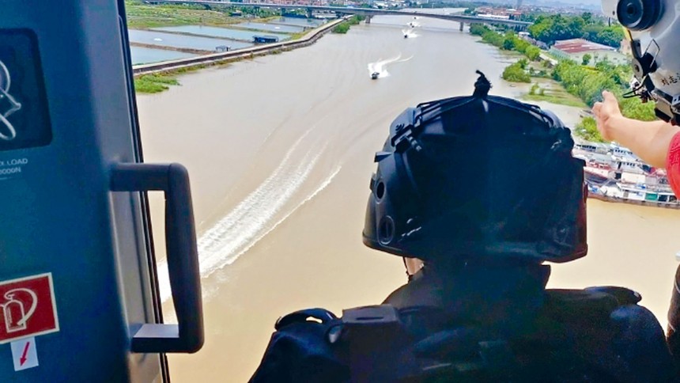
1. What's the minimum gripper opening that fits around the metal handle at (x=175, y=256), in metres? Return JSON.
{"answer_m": 0.034}
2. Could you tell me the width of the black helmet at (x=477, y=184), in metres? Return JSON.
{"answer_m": 0.251}
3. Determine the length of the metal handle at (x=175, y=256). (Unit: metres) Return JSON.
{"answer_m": 0.210}
